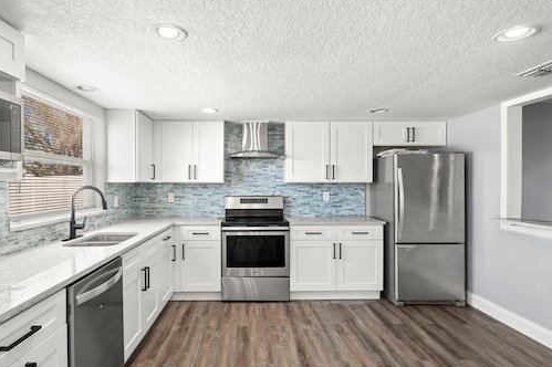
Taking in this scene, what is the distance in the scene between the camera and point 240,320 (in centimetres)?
299

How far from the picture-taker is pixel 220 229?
3.46m

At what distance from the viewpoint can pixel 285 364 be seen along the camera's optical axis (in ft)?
7.46

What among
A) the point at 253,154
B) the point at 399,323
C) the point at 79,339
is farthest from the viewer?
the point at 253,154

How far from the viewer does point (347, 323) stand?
3.01m

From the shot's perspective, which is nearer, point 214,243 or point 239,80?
point 239,80

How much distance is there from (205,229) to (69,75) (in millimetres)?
2026

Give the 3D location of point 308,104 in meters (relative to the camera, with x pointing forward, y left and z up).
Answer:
(3.07, -0.31, 0.80)

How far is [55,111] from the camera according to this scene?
241 cm

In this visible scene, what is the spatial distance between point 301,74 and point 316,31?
0.64 metres

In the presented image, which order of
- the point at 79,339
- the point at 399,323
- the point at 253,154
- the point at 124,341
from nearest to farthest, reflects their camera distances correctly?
the point at 79,339
the point at 124,341
the point at 399,323
the point at 253,154

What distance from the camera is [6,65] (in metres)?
1.36

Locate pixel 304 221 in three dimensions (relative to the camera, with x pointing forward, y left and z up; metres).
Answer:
(3.75, -0.33, -0.47)

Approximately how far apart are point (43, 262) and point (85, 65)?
130 cm

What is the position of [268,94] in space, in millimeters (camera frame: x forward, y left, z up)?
(2696, 83, 797)

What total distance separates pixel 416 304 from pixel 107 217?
3548 millimetres

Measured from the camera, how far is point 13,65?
4.61 feet

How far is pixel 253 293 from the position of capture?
11.3 ft

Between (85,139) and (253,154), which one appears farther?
(253,154)

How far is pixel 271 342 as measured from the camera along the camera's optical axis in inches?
101

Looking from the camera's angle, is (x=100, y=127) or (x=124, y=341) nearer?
(x=124, y=341)

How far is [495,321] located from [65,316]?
371cm

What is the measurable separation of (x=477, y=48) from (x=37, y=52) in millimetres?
2633
